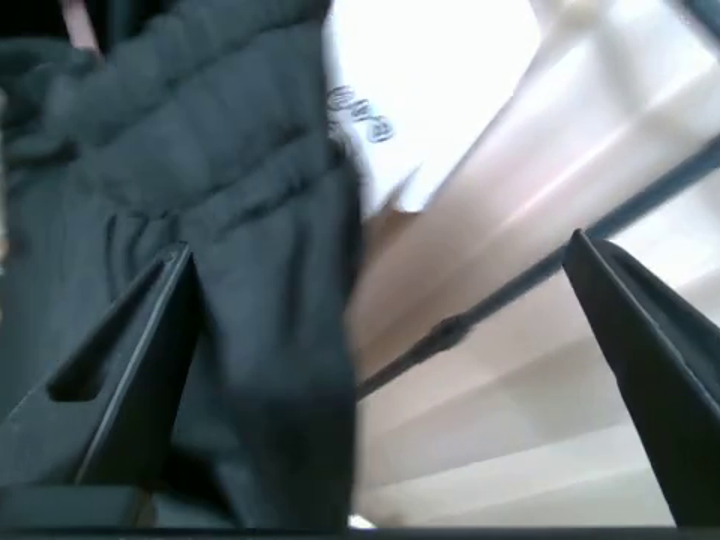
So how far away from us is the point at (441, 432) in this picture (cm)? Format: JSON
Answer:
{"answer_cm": 95.3}
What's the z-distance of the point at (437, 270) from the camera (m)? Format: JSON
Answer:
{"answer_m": 0.899}
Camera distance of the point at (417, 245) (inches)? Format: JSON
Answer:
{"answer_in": 36.3}
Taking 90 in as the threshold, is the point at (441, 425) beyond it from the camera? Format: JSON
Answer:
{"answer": false}
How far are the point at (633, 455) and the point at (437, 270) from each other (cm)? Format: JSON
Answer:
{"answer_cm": 41.6}
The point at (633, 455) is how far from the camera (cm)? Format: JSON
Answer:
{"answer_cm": 67.4}
